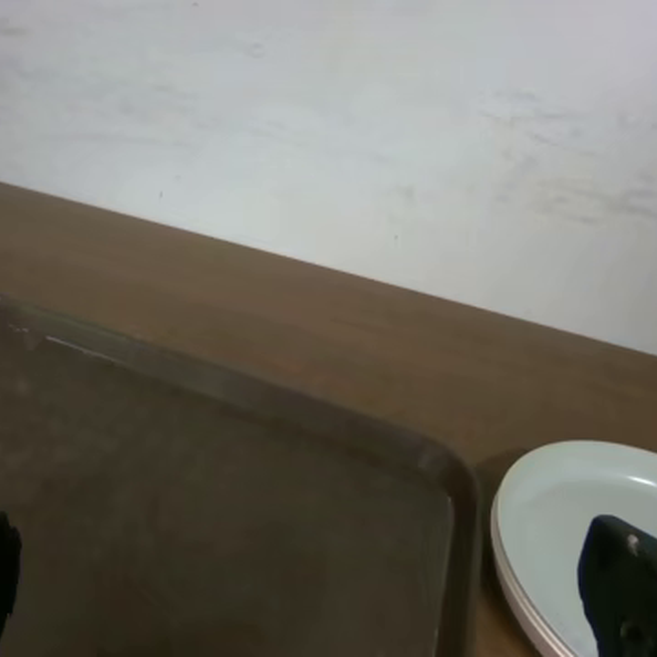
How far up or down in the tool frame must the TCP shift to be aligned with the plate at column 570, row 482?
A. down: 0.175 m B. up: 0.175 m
A
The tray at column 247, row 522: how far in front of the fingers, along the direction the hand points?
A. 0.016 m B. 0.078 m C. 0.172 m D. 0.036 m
C
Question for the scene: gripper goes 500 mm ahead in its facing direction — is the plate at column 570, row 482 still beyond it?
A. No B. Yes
A
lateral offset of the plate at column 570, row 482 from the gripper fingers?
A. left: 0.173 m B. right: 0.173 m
B
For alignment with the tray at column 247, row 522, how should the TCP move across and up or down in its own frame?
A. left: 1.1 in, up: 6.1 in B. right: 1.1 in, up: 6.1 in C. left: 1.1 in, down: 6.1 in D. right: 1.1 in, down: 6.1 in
C
